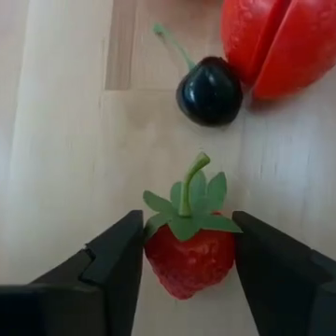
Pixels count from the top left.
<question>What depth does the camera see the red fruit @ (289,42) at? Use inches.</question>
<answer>Roughly 3.5 in.</answer>
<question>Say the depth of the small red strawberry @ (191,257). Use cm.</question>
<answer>Roughly 9.0 cm.</answer>
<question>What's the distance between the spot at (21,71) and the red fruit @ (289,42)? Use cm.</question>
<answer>Roughly 12.0 cm.</answer>
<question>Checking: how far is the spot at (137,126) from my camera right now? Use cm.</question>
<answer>Roughly 13.1 cm.</answer>
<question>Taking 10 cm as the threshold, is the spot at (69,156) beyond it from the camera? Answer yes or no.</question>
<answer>Yes.</answer>
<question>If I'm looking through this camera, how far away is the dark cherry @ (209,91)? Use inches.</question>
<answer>Roughly 4.2 in.</answer>
